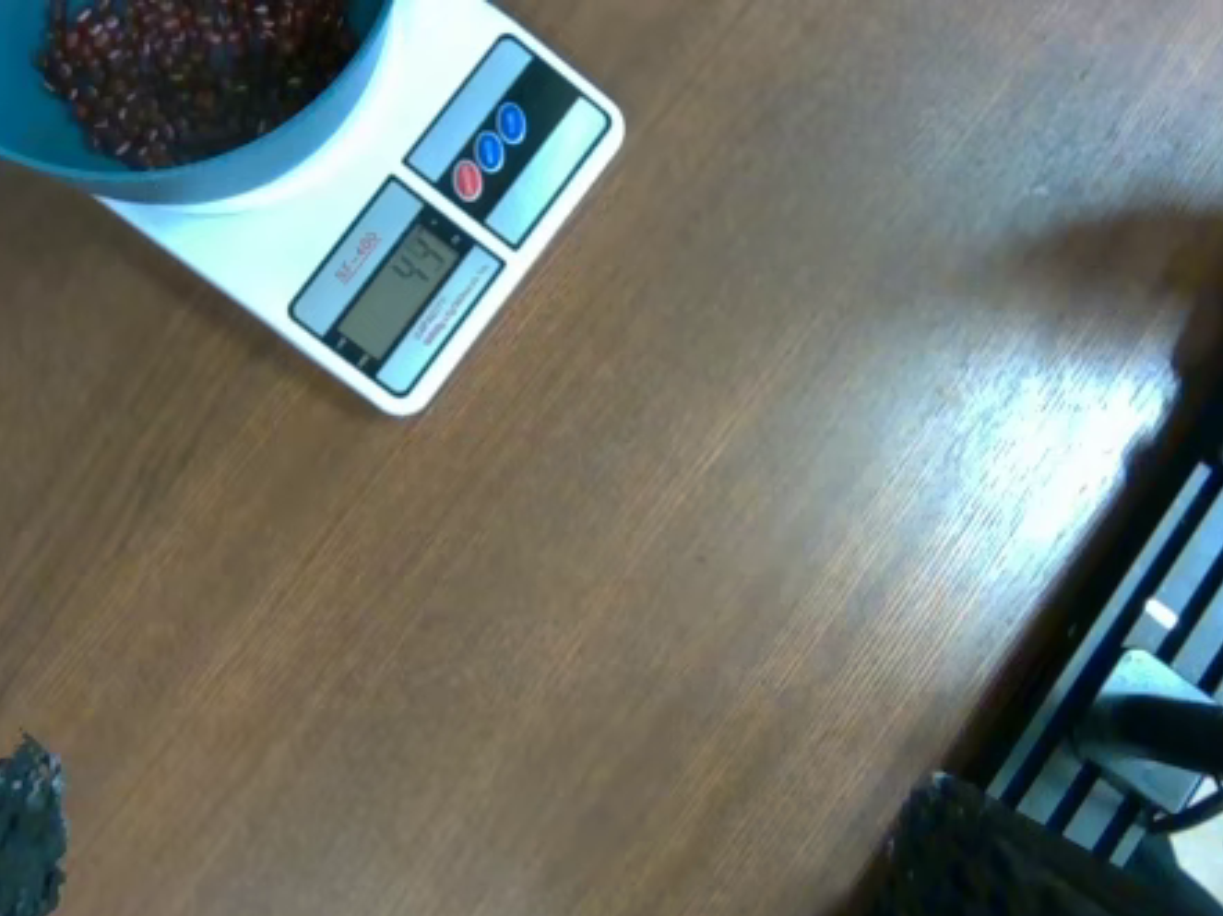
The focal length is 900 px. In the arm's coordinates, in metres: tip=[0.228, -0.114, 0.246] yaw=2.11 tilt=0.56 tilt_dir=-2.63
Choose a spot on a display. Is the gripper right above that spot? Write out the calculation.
Display: pixel (385, 308)
Going straight down, the gripper lands at: (480, 654)
Error right in the picture: about -0.038 m
Error up in the picture: about 0.132 m
Picture right, in the arm's axes = (cos(yaw), sin(yaw)) = (cos(2.11), sin(2.11)) = (-0.513, 0.858)
Picture up, in the arm's axes = (-sin(yaw), cos(yaw)) = (-0.858, -0.513)
Move = error right * picture right + error up * picture up = -0.038 * (-0.513, 0.858) + 0.132 * (-0.858, -0.513) = (-0.094, -0.100) m
Goal = tip + move = (0.228, -0.114) + (-0.094, -0.100) = (0.134, -0.214) m
Distance to move = sqrt((-0.094)^2 + (-0.100)^2) = 0.137 m
Lined up (within 0.02 m)? 0.137 >= 0.02, so no
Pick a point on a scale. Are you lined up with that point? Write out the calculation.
Scale: pixel (377, 250)
Going straight down, the gripper lands at: (480, 654)
Error right in the picture: about -0.041 m
Error up in the picture: about 0.154 m
Picture right, in the arm's axes = (cos(yaw), sin(yaw)) = (cos(2.11), sin(2.11)) = (-0.513, 0.858)
Picture up, in the arm's axes = (-sin(yaw), cos(yaw)) = (-0.858, -0.513)
Move = error right * picture right + error up * picture up = -0.041 * (-0.513, 0.858) + 0.154 * (-0.858, -0.513) = (-0.111, -0.114) m
Goal = tip + move = (0.228, -0.114) + (-0.111, -0.114) = (0.117, -0.228) m
Distance to move = sqrt((-0.111)^2 + (-0.114)^2) = 0.159 m
Lined up (within 0.02 m)? 0.159 >= 0.02, so no
